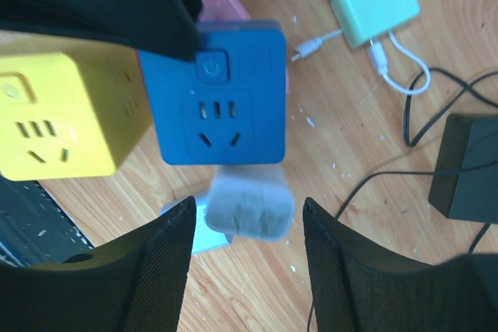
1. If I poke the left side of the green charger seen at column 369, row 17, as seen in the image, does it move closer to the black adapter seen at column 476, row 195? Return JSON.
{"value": "yes"}
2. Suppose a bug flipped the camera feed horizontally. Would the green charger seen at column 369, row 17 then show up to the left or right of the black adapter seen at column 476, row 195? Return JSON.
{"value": "right"}
